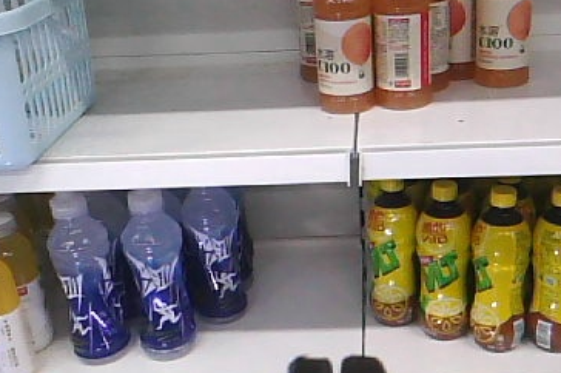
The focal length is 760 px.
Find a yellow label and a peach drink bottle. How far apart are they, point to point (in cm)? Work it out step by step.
Yellow label: at (558, 245), depth ≈ 85.7 cm
Peach drink bottle: at (342, 0), depth ≈ 79.8 cm
Difference in the image plane ≈ 35.4 cm
Depth difference = 85.7 - 79.8 = 5.9 cm
Total distance = sqrt(difference in the image plane^2 + depth difference^2) = sqrt(35.4^2 + 5.9^2) = 35.9 cm
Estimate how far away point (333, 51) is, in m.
0.82
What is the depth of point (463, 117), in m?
0.81
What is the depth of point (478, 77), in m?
0.92
